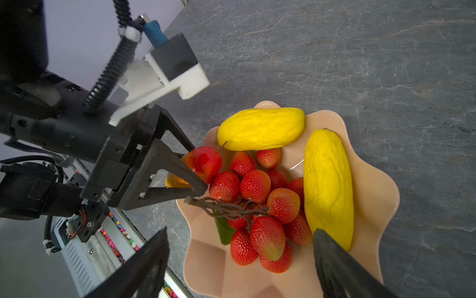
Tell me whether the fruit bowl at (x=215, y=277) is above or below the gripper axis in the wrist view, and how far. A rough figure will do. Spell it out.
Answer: thirteen centimetres down
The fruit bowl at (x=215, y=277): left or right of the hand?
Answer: left
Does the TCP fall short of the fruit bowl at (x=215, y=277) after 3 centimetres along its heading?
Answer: yes
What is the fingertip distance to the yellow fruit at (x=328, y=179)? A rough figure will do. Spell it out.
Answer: twelve centimetres
